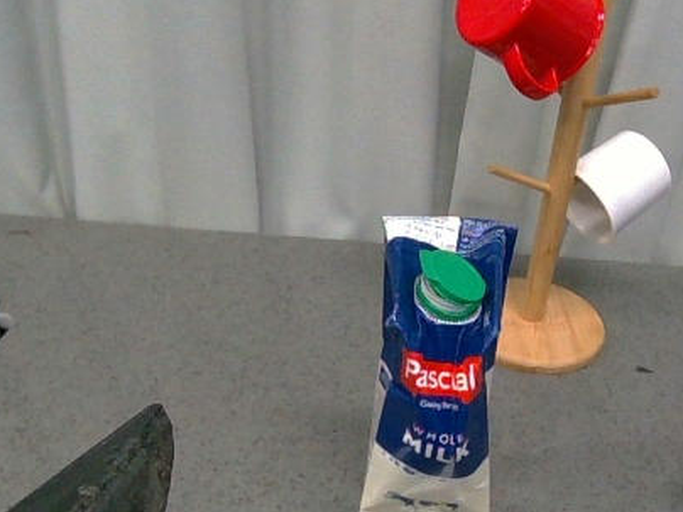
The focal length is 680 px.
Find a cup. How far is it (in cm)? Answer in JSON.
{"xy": [621, 178], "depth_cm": 51.9}
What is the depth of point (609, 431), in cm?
50.5
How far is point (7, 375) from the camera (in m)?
0.521
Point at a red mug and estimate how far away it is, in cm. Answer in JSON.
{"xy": [535, 17], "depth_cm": 40.1}
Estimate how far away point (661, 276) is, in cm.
70.3
